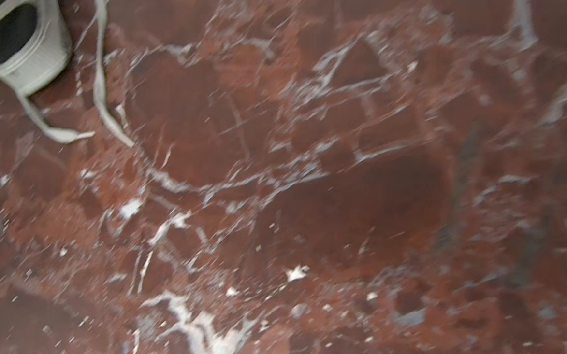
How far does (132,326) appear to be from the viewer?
0.813ft

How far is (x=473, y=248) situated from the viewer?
210 millimetres

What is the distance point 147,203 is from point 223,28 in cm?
16.8

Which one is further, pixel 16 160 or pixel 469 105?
pixel 16 160

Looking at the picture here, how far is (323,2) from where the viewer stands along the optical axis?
11.49 inches

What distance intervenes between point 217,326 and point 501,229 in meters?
0.20

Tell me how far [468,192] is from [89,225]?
305 millimetres

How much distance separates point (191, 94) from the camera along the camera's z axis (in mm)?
299

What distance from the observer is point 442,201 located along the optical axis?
0.730 ft

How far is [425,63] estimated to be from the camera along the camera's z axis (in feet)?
0.83

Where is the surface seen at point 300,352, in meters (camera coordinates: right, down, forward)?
(0.011, 0.111, 0.215)

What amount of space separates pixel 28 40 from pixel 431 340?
0.42 metres

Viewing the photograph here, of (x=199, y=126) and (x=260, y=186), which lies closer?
(x=260, y=186)

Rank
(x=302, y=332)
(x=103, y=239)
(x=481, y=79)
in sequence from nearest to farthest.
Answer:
1. (x=302, y=332)
2. (x=481, y=79)
3. (x=103, y=239)

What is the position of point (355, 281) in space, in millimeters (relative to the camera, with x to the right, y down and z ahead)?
(47, 66, 220)

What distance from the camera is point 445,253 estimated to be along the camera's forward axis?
0.699ft

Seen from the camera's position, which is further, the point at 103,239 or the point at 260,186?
the point at 103,239

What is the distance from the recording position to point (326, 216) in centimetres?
23.8

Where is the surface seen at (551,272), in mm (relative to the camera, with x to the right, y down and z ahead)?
(153, 52, 198)

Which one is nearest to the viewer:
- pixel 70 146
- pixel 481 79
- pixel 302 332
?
pixel 302 332

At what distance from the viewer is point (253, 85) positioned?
28.5 cm

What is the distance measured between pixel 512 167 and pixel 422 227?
64 mm

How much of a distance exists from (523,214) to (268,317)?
0.567 ft
